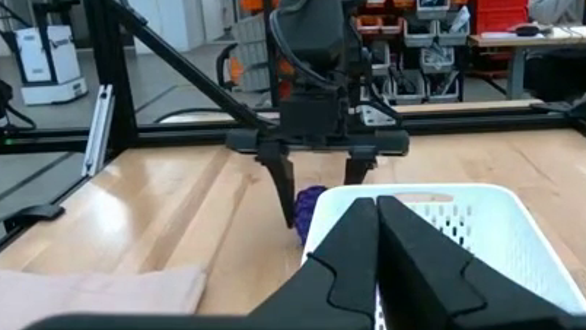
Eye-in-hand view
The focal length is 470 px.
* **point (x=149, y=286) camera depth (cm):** 42
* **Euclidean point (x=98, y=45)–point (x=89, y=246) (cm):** 36
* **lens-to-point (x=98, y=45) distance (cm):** 73
